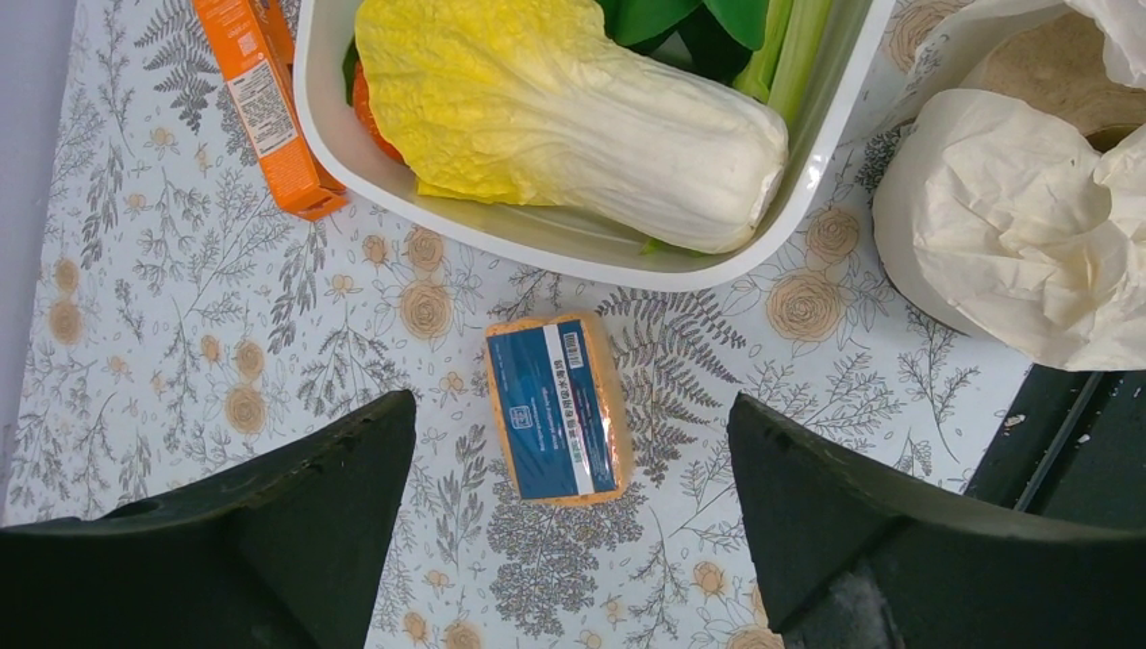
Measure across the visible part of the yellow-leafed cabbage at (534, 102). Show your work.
True size ≈ 20.2 cm
Endpoints: (364, 67), (785, 154)
Apparent size = √((785 − 364)² + (154 − 67)²) = 430 px
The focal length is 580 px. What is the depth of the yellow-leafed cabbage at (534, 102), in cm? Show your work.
Depth = focal length × true size ÷ apparent size = 580 × 20.2 ÷ 430 = 27.2 cm
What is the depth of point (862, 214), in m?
0.307
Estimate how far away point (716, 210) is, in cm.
23.9
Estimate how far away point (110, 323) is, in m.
0.482
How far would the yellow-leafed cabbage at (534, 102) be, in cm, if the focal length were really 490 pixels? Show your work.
Depth = focal length × true size ÷ apparent size = 490 × 20.2 ÷ 430 = 23.0 cm
